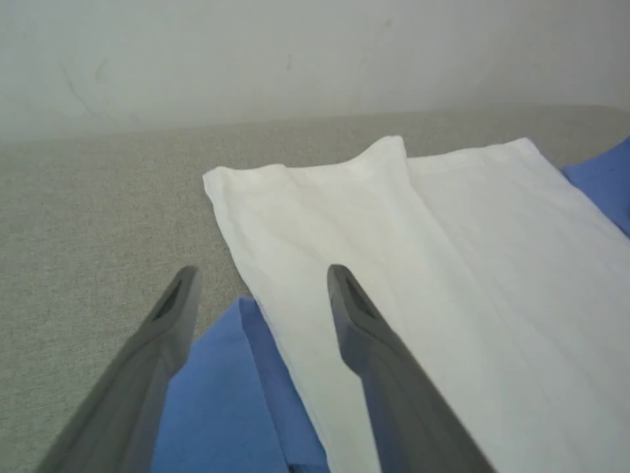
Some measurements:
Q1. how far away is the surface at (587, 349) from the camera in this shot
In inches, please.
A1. about 9.5in

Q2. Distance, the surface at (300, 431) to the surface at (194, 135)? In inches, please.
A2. about 11.5in

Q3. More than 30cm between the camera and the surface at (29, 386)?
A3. no

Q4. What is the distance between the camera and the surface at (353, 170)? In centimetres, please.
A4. about 33.1cm

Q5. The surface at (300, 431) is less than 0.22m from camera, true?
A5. yes

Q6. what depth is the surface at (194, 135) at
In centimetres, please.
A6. about 33.0cm

